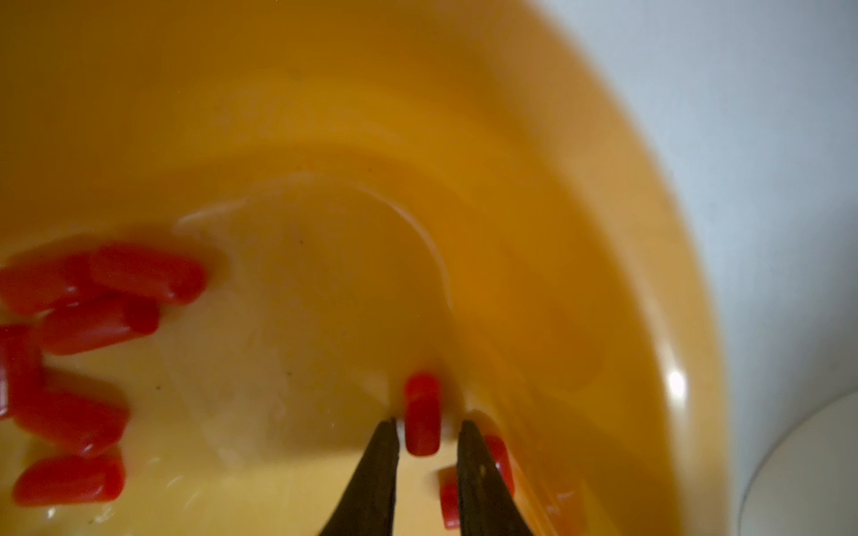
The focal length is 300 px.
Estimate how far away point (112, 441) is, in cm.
8.4
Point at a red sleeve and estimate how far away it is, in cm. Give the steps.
Position in the image: (422, 403)
Endpoints: (404, 414), (441, 415)
Span in pixels = sqrt((441 - 404)^2 + (415 - 414)^2) = 37 px
Real span: about 1.1 cm
Depth = focal length * real span / span in pixels = 300 * 1.1 / 37 = 8.9 cm
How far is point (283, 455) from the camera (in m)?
0.095
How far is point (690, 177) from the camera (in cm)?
9.0
